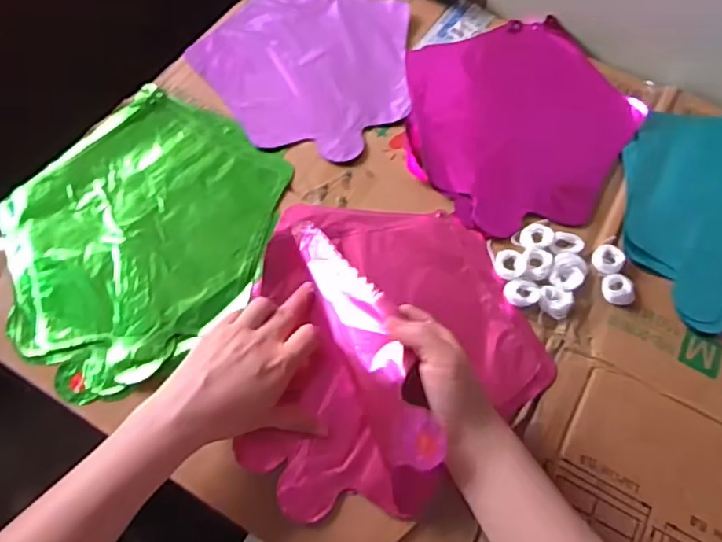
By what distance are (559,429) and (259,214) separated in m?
0.32

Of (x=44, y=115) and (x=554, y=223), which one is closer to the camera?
(x=554, y=223)

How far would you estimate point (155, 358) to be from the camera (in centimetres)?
49.0

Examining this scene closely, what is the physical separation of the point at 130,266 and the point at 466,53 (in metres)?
0.41

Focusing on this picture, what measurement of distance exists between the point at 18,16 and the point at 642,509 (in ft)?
3.50

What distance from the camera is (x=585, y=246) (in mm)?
521

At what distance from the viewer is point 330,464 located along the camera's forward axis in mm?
454

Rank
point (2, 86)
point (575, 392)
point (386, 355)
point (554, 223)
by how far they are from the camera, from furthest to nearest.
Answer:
point (2, 86) → point (554, 223) → point (575, 392) → point (386, 355)

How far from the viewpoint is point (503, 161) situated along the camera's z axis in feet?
1.82

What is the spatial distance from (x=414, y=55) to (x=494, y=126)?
0.13 meters

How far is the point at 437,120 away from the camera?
57.6 centimetres

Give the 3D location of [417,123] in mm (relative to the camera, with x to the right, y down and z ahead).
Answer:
(58, -152, 576)

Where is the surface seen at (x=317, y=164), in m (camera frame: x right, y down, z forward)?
(-0.042, -0.105, 0.559)

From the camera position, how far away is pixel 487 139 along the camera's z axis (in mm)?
566

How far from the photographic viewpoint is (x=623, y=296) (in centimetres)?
49.1

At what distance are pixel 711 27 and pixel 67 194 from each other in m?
0.68

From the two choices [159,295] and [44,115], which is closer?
[159,295]

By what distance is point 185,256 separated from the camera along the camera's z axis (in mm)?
525

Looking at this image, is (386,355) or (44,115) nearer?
(386,355)

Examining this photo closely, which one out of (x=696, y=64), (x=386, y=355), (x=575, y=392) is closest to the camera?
(x=386, y=355)

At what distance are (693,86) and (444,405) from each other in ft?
1.60

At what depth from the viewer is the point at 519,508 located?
15.26 inches

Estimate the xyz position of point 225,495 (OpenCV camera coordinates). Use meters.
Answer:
(-0.100, 0.166, 0.445)
